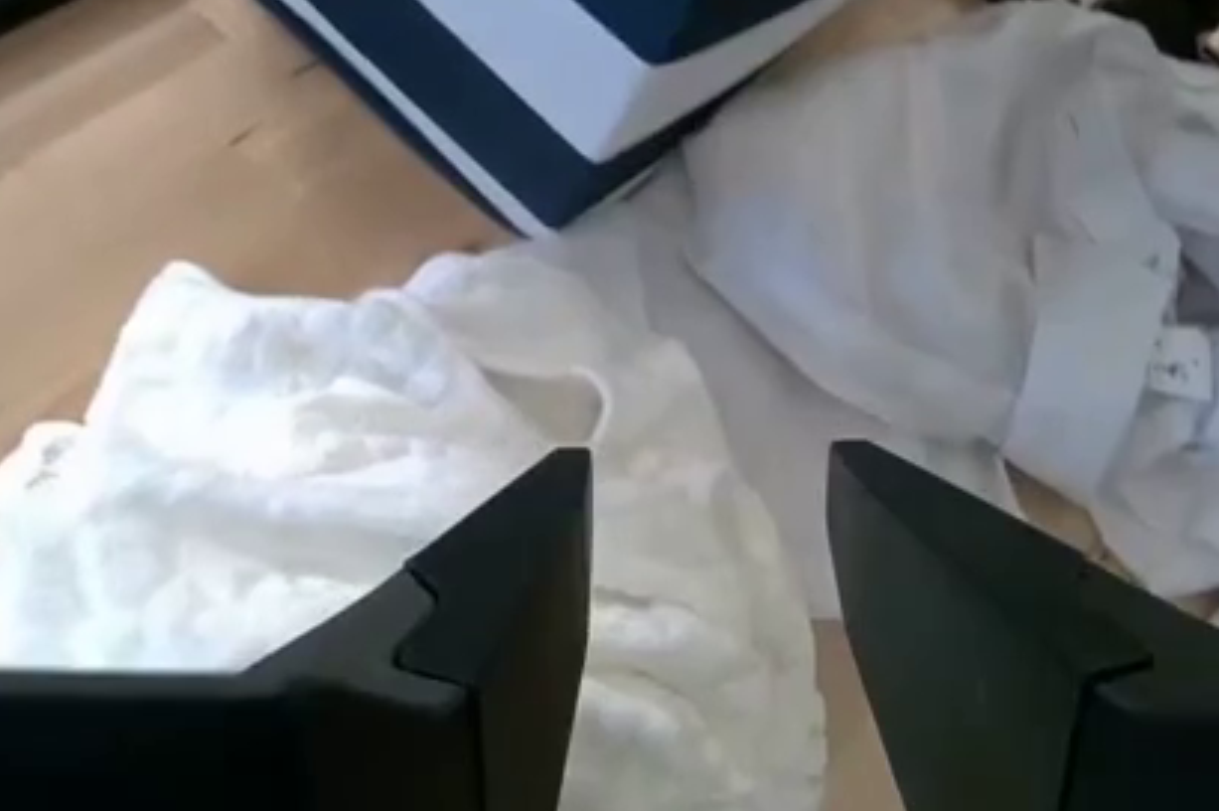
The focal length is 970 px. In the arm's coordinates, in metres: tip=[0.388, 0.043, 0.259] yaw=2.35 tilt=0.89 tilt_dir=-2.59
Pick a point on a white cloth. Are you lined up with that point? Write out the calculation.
White cloth: pixel (311, 424)
Spot straight below the gripper: (441, 734)
Error right in the picture ≈ -0.054 m
Error up in the picture ≈ 0.077 m
Picture right, in the arm's axes = (cos(yaw), sin(yaw)) = (cos(2.35), sin(2.35)) = (-0.703, 0.711)
Picture up, in the arm's axes = (-sin(yaw), cos(yaw)) = (-0.711, -0.703)
Move = error right × picture right + error up × picture up = -0.054 × (-0.703, 0.711) + 0.077 × (-0.711, -0.703) = (-0.017, -0.093) m
Target = tip + move = (0.388, 0.043) + (-0.017, -0.093) = (0.371, -0.050) m
Distance to move = √((-0.017)² + (-0.093)²) = 0.095 m
Lined up (within 0.02 m)? 0.095 ≥ 0.02, so no
